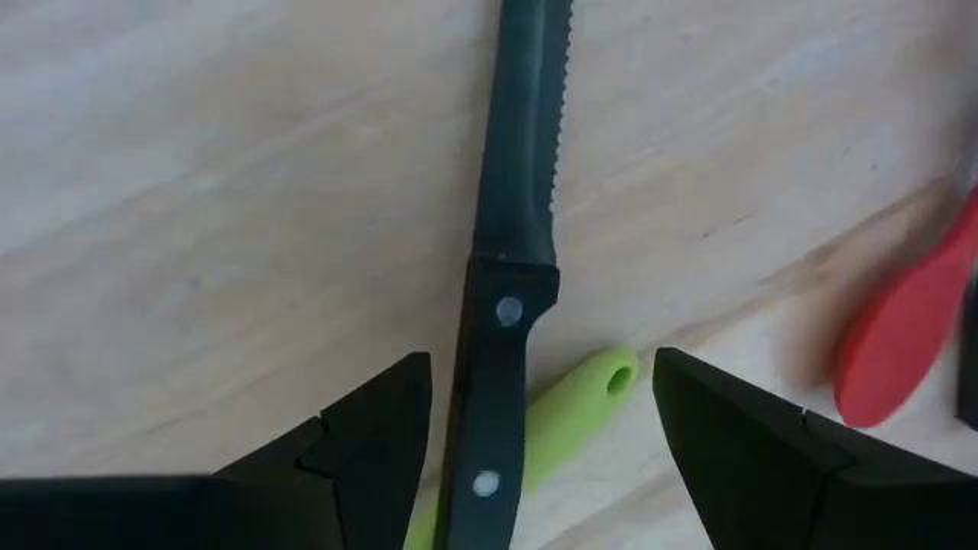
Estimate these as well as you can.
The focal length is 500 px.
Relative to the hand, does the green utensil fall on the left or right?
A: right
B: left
A
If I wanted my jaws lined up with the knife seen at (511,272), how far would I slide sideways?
left 6mm
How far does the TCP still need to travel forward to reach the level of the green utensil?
17mm
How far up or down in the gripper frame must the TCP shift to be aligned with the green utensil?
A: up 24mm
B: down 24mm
B
